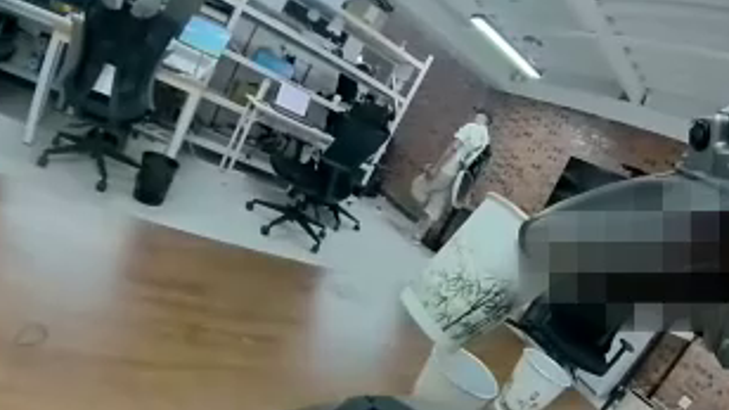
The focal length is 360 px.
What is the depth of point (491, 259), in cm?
18.9
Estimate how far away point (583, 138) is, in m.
3.84
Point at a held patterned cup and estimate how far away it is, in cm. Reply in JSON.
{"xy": [472, 280], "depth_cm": 19.3}
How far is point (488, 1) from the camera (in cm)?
357.4
